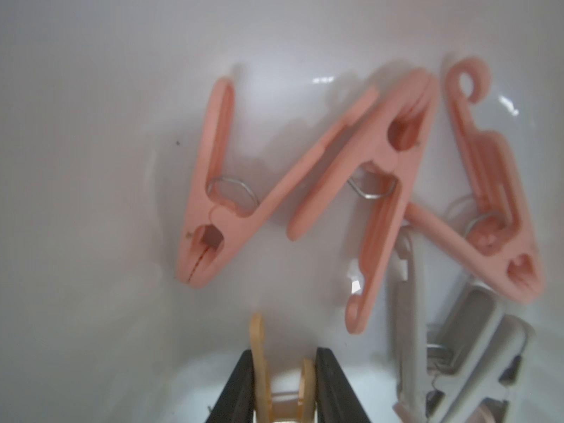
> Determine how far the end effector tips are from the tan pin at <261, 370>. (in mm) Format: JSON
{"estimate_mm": 13}
